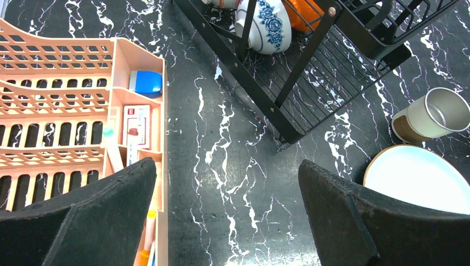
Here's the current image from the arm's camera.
On which side, left or right, of the fingers is the pale green plate near (415,177)? right
How far is the orange tray near (55,100) from where the fingertips are? (in meters) Digits only. 0.310
How far ahead of the fingertips is the pale green plate near (415,177), measured along the gripper's pointing direction? (in meters) Digits only. 0.124
